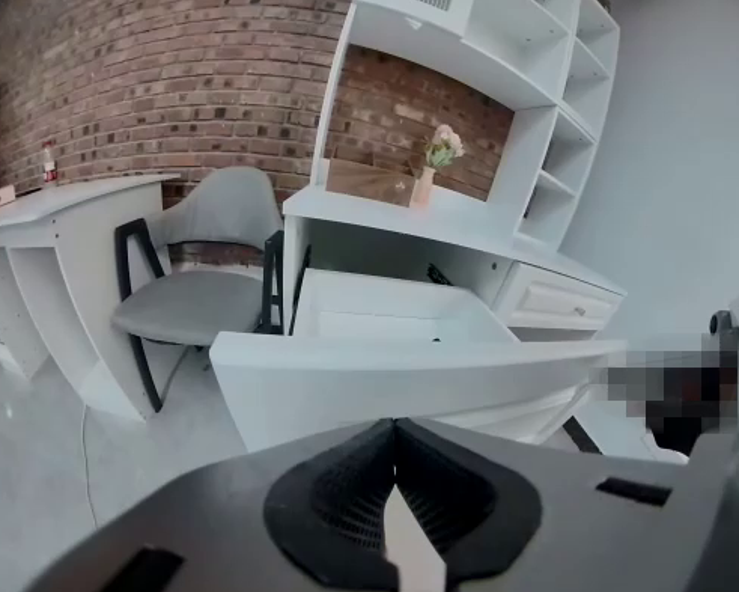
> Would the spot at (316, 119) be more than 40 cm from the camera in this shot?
yep
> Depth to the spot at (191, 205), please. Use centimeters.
approximately 66.6 cm
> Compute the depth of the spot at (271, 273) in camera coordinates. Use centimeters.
approximately 54.9 cm
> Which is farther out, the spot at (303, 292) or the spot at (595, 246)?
the spot at (595, 246)
